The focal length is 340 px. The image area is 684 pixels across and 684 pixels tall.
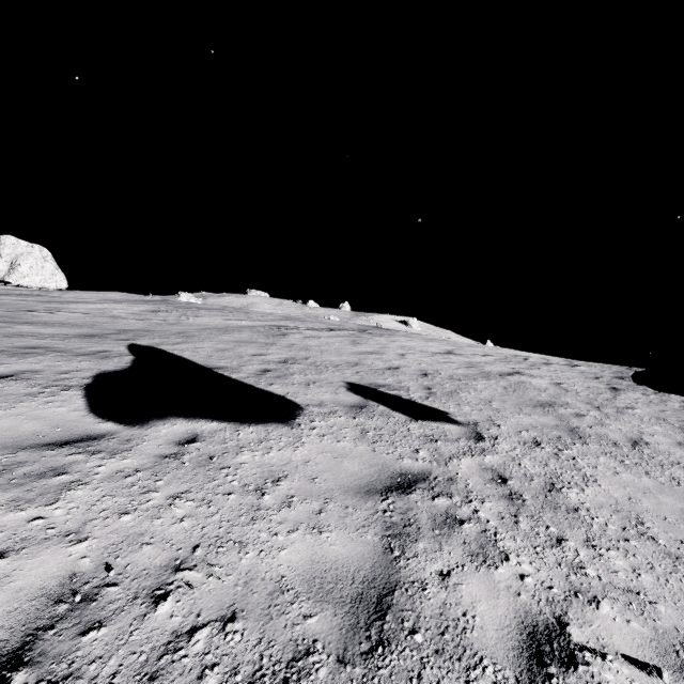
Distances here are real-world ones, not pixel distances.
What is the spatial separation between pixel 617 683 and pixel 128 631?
3037mm

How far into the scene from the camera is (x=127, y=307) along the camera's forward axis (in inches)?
708

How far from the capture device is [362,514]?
3447mm

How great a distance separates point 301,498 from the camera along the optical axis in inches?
141

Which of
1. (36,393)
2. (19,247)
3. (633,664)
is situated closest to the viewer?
(633,664)

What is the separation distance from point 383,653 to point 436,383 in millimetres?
7535

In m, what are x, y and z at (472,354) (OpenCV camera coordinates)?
(5.75, 0.54, 15.01)

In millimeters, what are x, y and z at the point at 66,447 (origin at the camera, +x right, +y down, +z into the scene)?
(-3219, 1231, 4000)

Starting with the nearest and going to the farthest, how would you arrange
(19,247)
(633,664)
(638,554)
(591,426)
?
(633,664), (638,554), (591,426), (19,247)

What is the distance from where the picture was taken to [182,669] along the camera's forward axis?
193cm

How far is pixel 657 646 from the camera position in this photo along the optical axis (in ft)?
7.90

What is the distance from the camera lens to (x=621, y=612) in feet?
8.68

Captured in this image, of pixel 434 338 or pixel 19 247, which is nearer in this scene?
pixel 434 338

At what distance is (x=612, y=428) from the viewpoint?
705 centimetres

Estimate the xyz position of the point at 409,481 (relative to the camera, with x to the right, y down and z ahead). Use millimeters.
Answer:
(828, 1701, 4172)

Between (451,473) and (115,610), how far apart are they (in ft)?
12.1

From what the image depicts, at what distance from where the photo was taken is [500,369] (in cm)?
1228

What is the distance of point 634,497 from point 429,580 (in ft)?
11.4

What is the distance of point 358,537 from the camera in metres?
3.13

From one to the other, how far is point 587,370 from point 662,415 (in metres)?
6.30

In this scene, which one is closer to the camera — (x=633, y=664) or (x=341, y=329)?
(x=633, y=664)

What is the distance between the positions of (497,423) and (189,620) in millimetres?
5906
